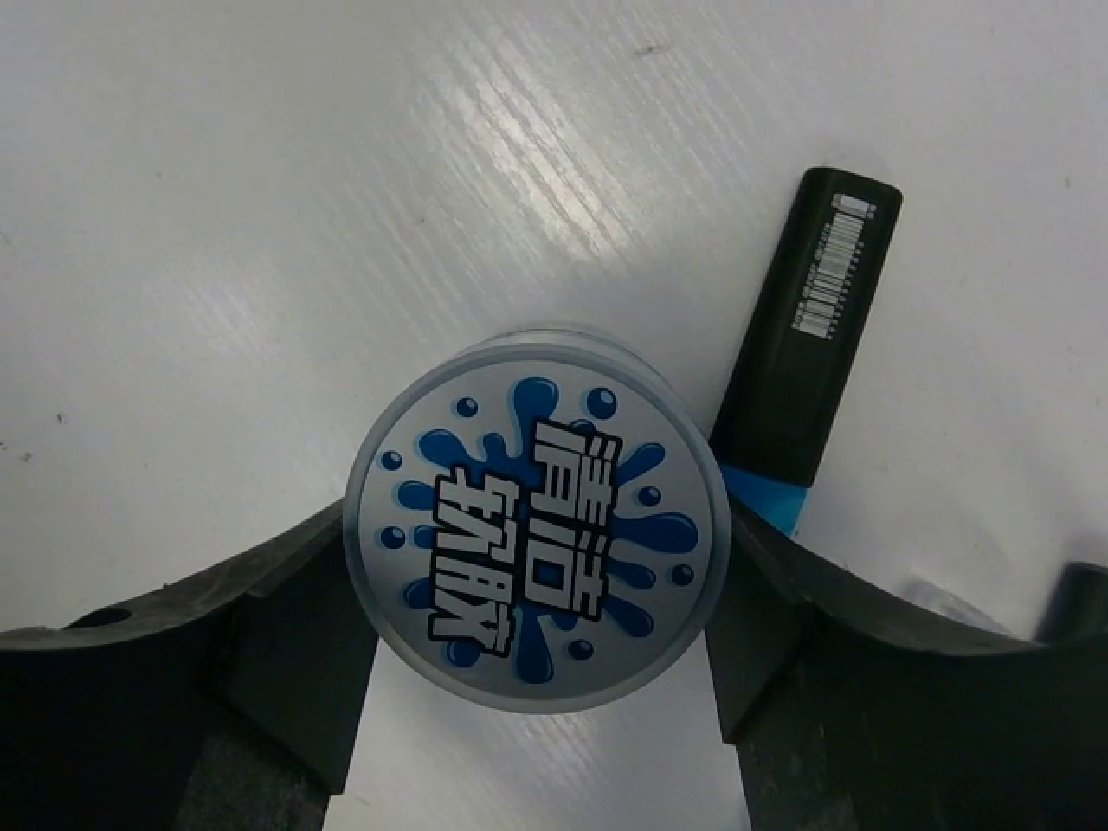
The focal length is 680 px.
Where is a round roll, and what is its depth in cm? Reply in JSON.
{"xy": [521, 459], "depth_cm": 10.2}
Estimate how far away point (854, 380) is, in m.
0.170
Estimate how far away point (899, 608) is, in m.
0.080
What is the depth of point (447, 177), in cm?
16.6
